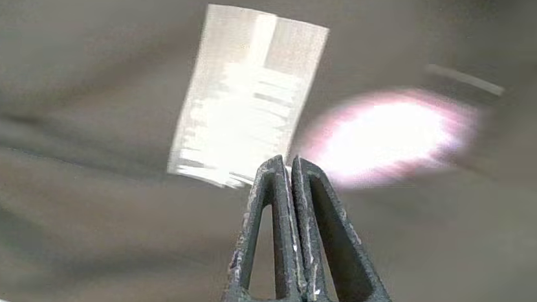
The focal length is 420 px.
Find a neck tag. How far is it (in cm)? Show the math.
Location: (246, 95)
Edges: (223, 186), (269, 13)
Span in the image = √((269 − 223)² + (186 − 13)²) = 179 px
Physical span ≈ 8.6 cm
Depth = focal length × physical span / span in the image = 420 × 8.6 / 179 = 20.2 cm
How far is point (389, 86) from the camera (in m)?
0.197
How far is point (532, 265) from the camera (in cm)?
19.5
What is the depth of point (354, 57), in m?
0.197
